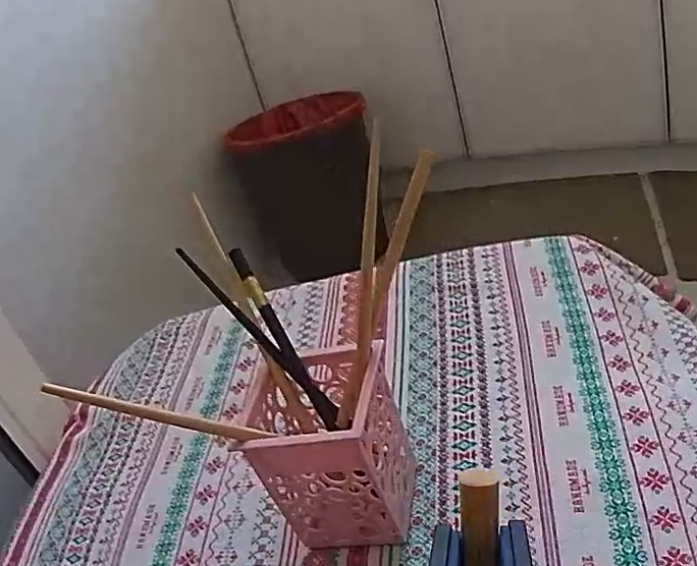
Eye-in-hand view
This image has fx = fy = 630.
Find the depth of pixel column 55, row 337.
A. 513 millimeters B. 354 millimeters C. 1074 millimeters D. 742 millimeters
D
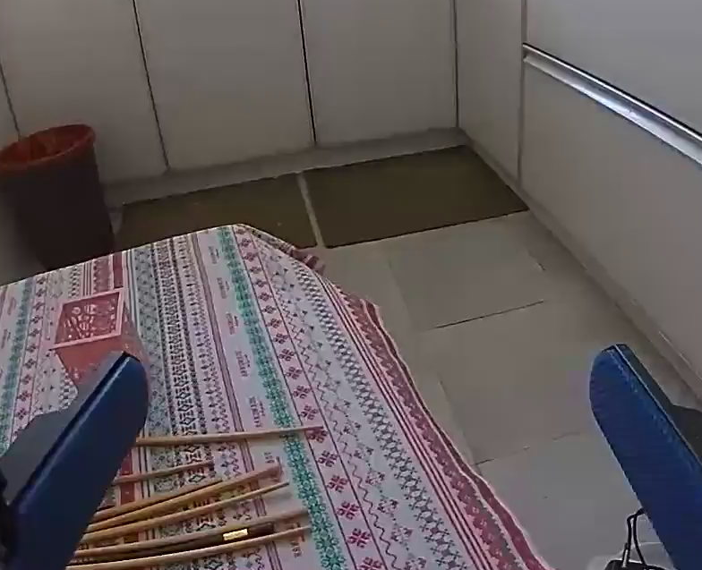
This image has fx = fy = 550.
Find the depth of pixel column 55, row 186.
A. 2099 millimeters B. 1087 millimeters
B
